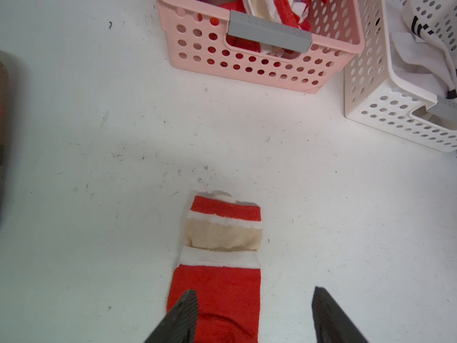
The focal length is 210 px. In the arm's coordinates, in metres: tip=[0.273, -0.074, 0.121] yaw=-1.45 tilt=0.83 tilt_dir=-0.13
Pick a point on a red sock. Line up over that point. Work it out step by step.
Red sock: at (220, 281)
Where the gripper would land: (226, 278)
Error right in the picture ≈ -0.006 m
Error up in the picture ≈ -0.001 m
Picture right, in the arm's axes = (cos(yaw), sin(yaw)) = (cos(-1.45), sin(-1.45)) = (0.121, -0.993)
Picture up, in the arm's axes = (-sin(yaw), cos(yaw)) = (0.993, 0.121)
Move = error right * picture right + error up * picture up = -0.006 * (0.121, -0.993) + (-0.001) * (0.993, 0.121) = (-0.002, 0.006) m
Target = tip + move = (0.273, -0.074) + (-0.002, 0.006) = (0.271, -0.068) m
Distance to move = sqrt((-0.002)^2 + 0.006^2) = 0.006 m
Lined up already (within 0.02 m)? 0.006 < 0.02, so yes
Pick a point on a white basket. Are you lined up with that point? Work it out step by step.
White basket: at (380, 122)
Where the gripper would land: (226, 278)
Error right in the picture ≈ 0.202 m
Error up in the picture ≈ 0.183 m
Picture right, in the arm's axes = (cos(yaw), sin(yaw)) = (cos(-1.45), sin(-1.45)) = (0.121, -0.993)
Picture up, in the arm's axes = (-sin(yaw), cos(yaw)) = (0.993, 0.121)
Move = error right * picture right + error up * picture up = 0.202 * (0.121, -0.993) + 0.183 * (0.993, 0.121) = (0.206, -0.178) m
Target = tip + move = (0.273, -0.074) + (0.206, -0.178) = (0.479, -0.252) m
Distance to move = sqrt(0.206^2 + (-0.178)^2) = 0.272 m
Lined up (within 0.02 m)? 0.272 >= 0.02, so no
